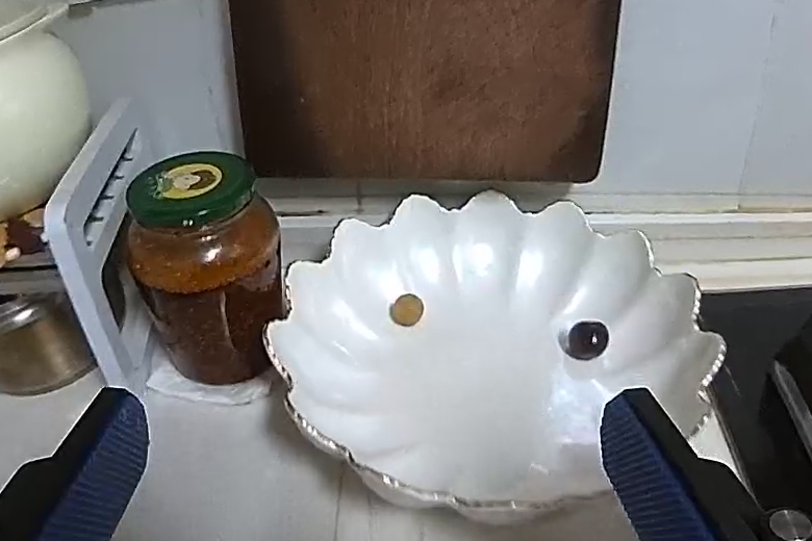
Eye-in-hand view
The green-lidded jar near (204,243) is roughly 0.096 m across.
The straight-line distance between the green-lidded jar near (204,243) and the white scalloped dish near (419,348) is 0.175 m.
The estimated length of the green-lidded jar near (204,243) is 0.160 m.
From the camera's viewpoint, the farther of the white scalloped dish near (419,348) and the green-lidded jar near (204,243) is the white scalloped dish.
